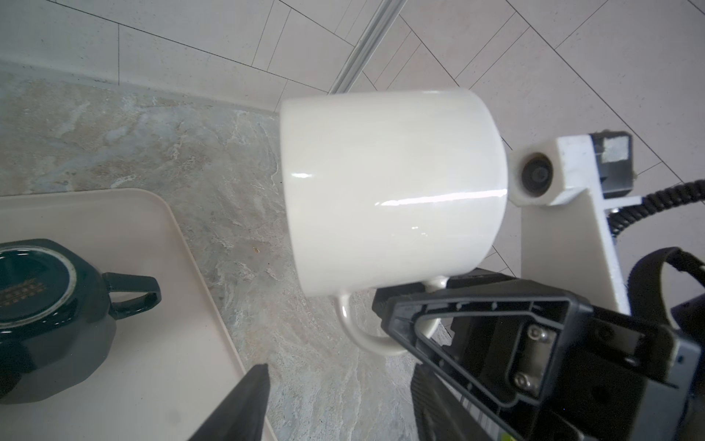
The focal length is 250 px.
Prompt: What depth would a depth sensor at the camera report for the point at x=241, y=315, in cm? No need to be exact. Digits only.
Response: 31

Prompt: Camera-to-point at x=79, y=226 range, in cm? No need to be exact. Digits only.
Response: 26

Prompt: For this image, determine the depth of the point at x=124, y=228. (Unit: cm) No need to be exact. Digits only.
Response: 28

Prompt: I need to know: is the point at x=190, y=364 nearer the camera than the point at x=417, y=180 is? True or false?
Response: False

Prompt: The point at x=612, y=413 — depth, in cm? No need to be exact. Digits only.
Response: 10

